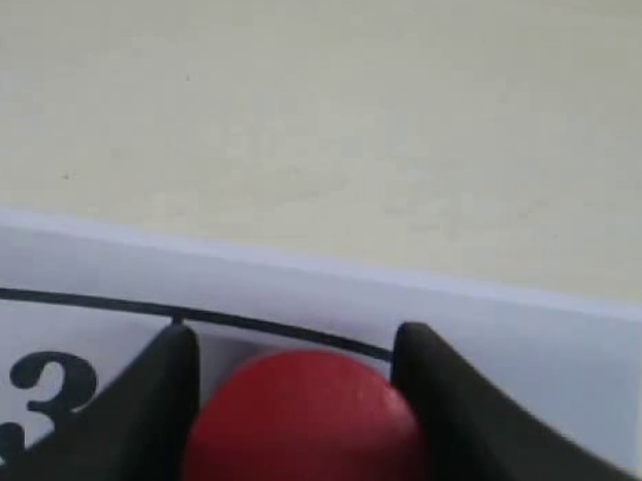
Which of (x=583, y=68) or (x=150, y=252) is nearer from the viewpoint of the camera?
(x=150, y=252)

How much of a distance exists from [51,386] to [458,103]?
0.105 m

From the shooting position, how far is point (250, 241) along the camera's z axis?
142 millimetres

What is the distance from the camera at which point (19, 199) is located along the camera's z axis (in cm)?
13.6

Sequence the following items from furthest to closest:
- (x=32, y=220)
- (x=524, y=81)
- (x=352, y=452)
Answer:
(x=524, y=81), (x=32, y=220), (x=352, y=452)

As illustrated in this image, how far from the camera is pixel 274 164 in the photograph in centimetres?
14.5

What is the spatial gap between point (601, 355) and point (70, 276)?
111 mm

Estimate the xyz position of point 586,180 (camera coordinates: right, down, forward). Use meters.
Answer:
(0.058, -0.013, 0.155)

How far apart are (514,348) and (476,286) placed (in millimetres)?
15

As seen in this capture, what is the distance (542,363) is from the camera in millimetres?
147

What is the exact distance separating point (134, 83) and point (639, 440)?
130 millimetres

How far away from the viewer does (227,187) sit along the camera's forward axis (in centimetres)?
14.3

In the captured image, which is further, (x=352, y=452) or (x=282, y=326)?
(x=282, y=326)

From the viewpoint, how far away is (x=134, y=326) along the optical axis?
0.446 feet

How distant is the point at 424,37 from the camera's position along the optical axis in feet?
0.507

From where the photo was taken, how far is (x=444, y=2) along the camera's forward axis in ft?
0.514

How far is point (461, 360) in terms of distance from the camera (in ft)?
0.341

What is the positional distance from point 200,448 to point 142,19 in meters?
0.096

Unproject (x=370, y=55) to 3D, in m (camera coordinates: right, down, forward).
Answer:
(0.011, -0.042, 0.152)

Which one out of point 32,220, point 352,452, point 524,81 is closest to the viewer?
point 352,452

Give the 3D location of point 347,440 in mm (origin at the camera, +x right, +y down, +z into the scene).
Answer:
(3, 27, 92)

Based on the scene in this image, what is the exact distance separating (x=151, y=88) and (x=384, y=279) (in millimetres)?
65
